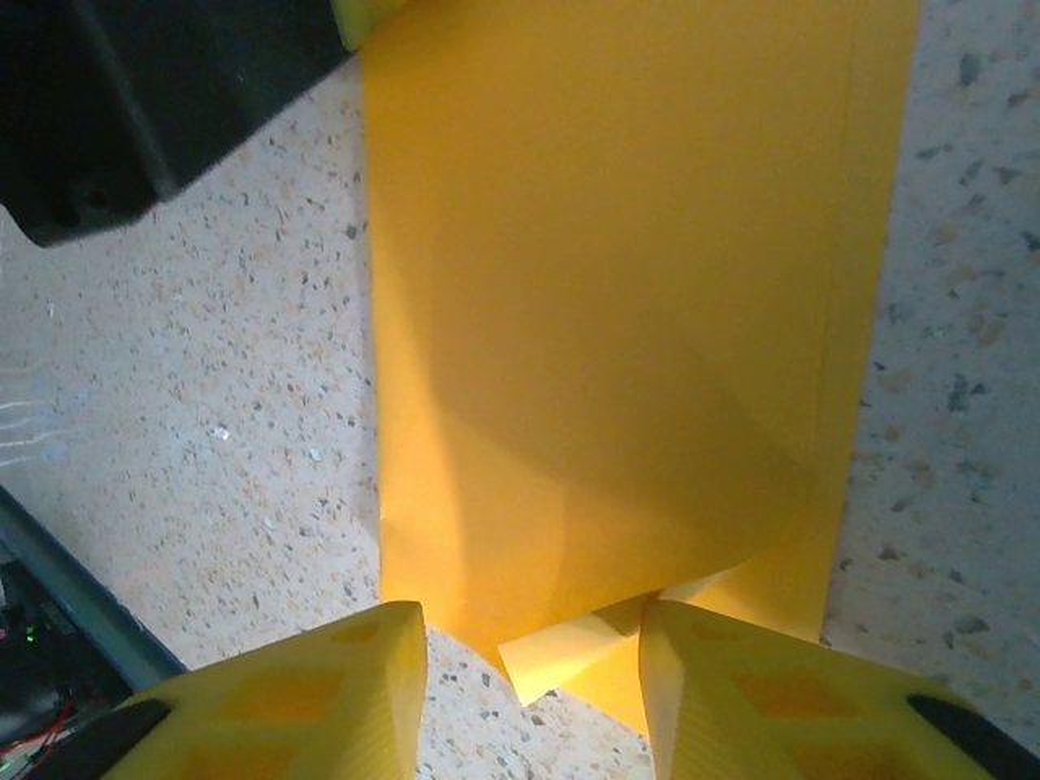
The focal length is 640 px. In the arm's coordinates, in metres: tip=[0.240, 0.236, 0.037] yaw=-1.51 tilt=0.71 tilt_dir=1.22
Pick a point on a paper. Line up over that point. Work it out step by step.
Paper: pixel (629, 195)
Going straight down, the gripper lands at: (630, 561)
Offset right in the picture: about -0.001 m
Offset up in the picture: about 0.063 m
Picture right, in the arm's axes = (cos(yaw), sin(yaw)) = (cos(-1.51), sin(-1.51)) = (0.061, -0.998)
Picture up, in the arm's axes = (-sin(yaw), cos(yaw)) = (0.998, 0.061)
Move = offset right * picture right + offset up * picture up = -0.001 * (0.061, -0.998) + 0.063 * (0.998, 0.061) = (0.063, 0.005) m
Goal = tip + move = (0.240, 0.236) + (0.063, 0.005) = (0.303, 0.241) m
Distance to move = sqrt(0.063^2 + 0.005^2) = 0.063 m
Lined up already (within 0.02 m)? 0.063 >= 0.02, so no
